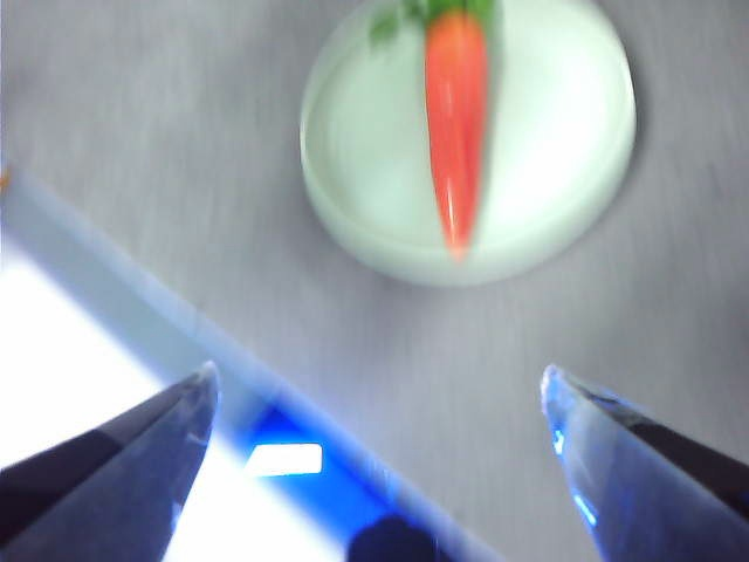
### As the gripper's camera sees it, which way, up or down, to aim at the carrot @ (457, 57)?
(A) down (B) up
B

### Side offset from my fingertips to the green plate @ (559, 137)?
(A) left: 4.2 in (B) right: 4.2 in
B

### Should the end effector go left or right so it's aligned with the carrot @ (457, 57)?
(A) right (B) left
A

### How far is it, along the gripper's heading, from the fingertips to the carrot @ (457, 57)?
(A) 14.4 in (B) 8.5 in
B

### Camera frame question: should the TCP go up or down to point at the green plate?
(A) up (B) down
A

